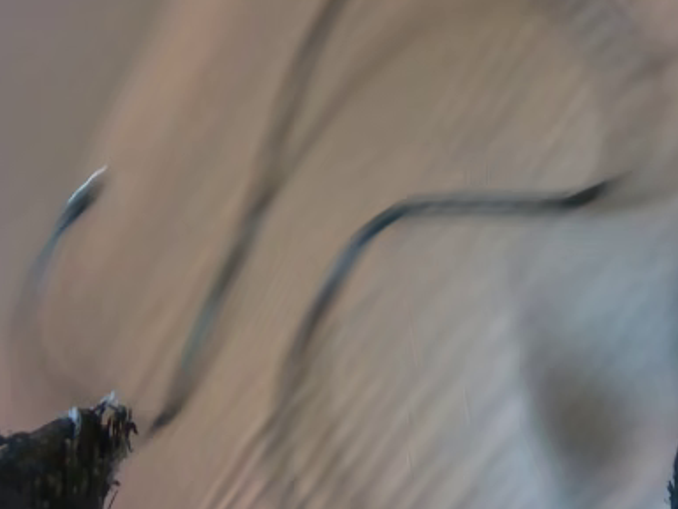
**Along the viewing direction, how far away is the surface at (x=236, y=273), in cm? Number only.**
28.5

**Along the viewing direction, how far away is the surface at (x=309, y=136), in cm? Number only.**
26.6

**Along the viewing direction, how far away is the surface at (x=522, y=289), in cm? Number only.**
18.7

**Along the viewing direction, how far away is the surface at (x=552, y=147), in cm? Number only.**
18.7

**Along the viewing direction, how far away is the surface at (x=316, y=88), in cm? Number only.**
26.7

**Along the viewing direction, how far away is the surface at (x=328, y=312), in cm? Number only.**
24.3

